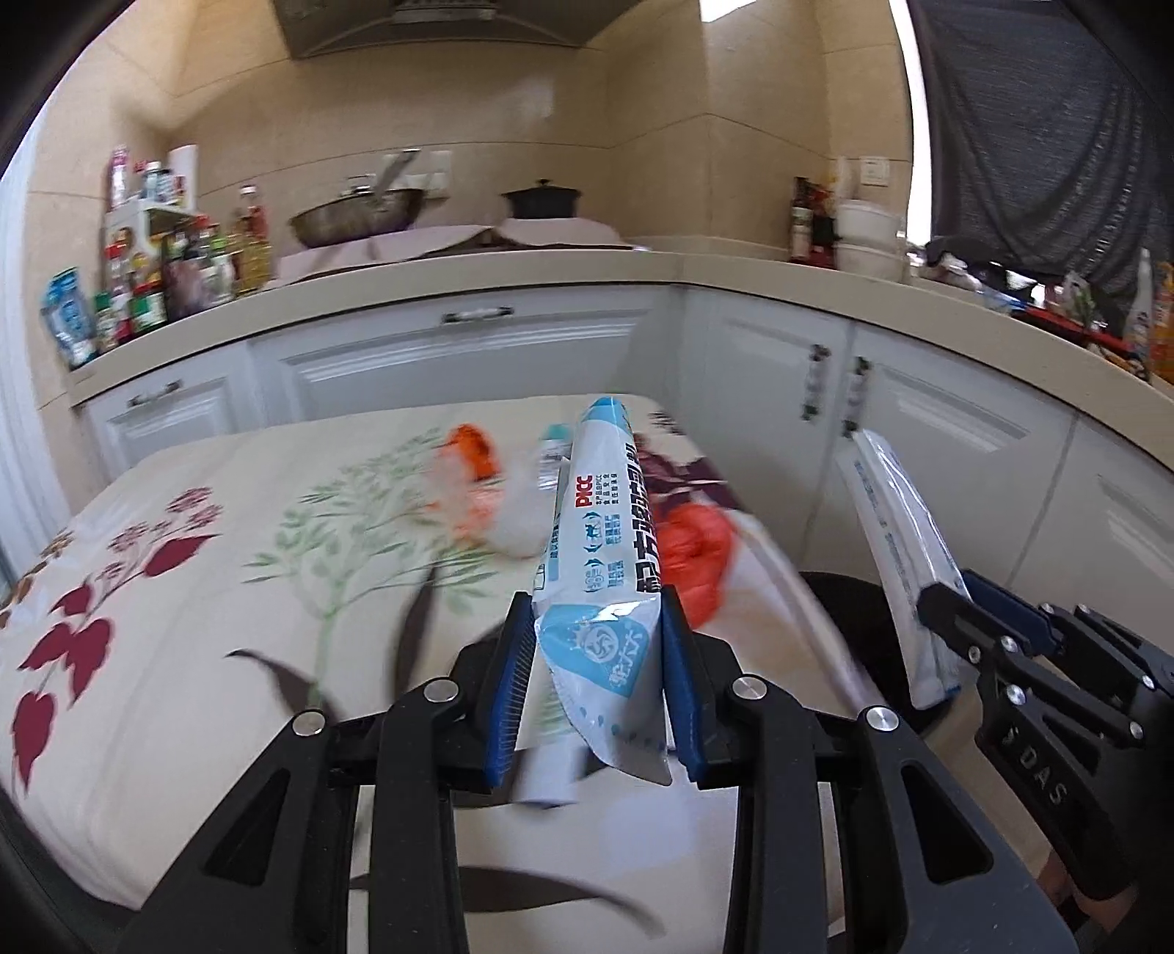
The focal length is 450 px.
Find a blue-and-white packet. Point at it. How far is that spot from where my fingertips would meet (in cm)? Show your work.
Where the fingertips would meet: pixel (592, 609), depth ~ 13.1 cm
Blue-and-white packet: pixel (596, 584), depth ~ 11.4 cm
Ahead = object depth - fingertip depth = 11.4 - 13.1 = -1.7 cm
Right of the fingertips ~ 0.1 cm
Down from the fingertips ~ -1.1 cm
Distance = sqrt(ahead**2 + right**2 + down**2) = sqrt((-1.7)**2 + 0.1**2 + (-1.1)**2) = 2.0 cm
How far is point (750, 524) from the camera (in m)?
0.291
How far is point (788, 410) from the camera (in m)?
0.673
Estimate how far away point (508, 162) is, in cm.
101.1
